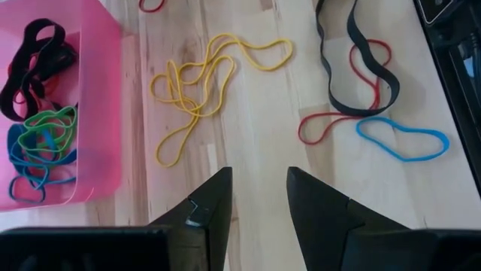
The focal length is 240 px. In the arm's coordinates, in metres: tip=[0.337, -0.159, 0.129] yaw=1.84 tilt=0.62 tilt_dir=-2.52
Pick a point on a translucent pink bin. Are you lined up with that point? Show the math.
Translucent pink bin: pixel (89, 86)
Spot straight below the gripper: (287, 187)
Offset right in the picture ≈ -0.199 m
Offset up in the picture ≈ 0.106 m
Picture right, in the arm's axes = (cos(yaw), sin(yaw)) = (cos(1.84), sin(1.84)) = (-0.266, 0.964)
Picture up, in the arm's axes = (-sin(yaw), cos(yaw)) = (-0.964, -0.266)
Move = offset right × picture right + offset up × picture up = -0.199 × (-0.266, 0.964) + 0.106 × (-0.964, -0.266) = (-0.049, -0.220) m
New position = tip + move = (0.337, -0.159) + (-0.049, -0.220) = (0.288, -0.379) m
Length of the move = √((-0.049)² + (-0.220)²) = 0.225 m
Lined up (within 0.02 m)? 0.225 ≥ 0.02, so no
